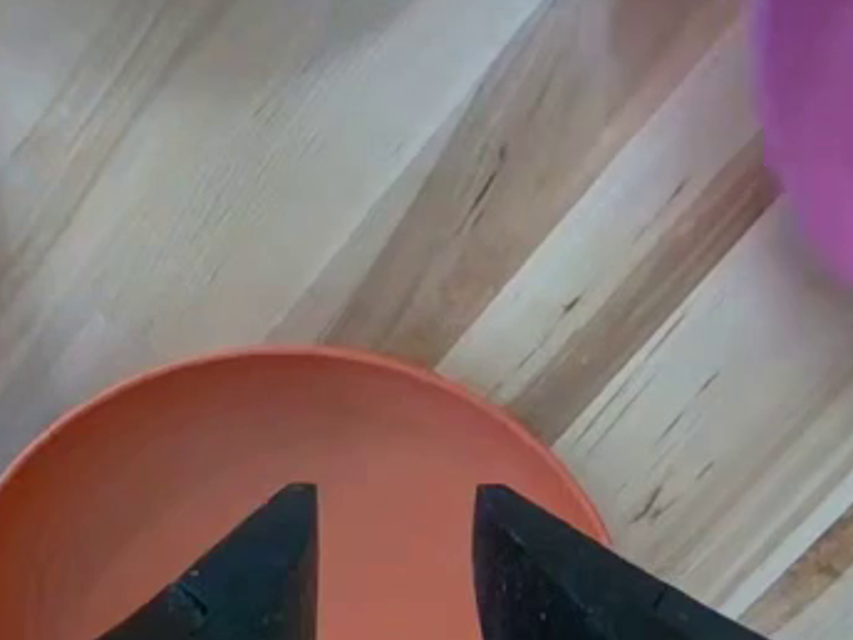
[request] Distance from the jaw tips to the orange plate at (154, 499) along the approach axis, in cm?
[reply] It's 11.7 centimetres.
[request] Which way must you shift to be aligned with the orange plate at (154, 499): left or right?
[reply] Left!
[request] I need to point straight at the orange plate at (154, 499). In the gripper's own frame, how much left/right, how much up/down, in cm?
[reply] Move 6.4 centimetres left and 6.0 centimetres down.
